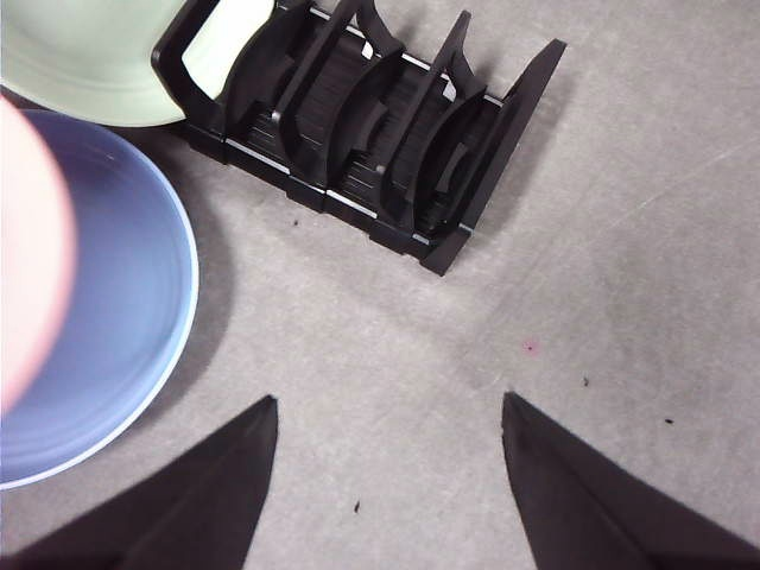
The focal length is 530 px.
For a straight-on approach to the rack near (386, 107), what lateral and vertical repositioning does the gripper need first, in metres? 0.002 m left; 0.054 m up.
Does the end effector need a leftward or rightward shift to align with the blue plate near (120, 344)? Left.
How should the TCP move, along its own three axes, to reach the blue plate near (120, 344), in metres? 0.146 m left; 0.064 m down; 0.155 m forward.
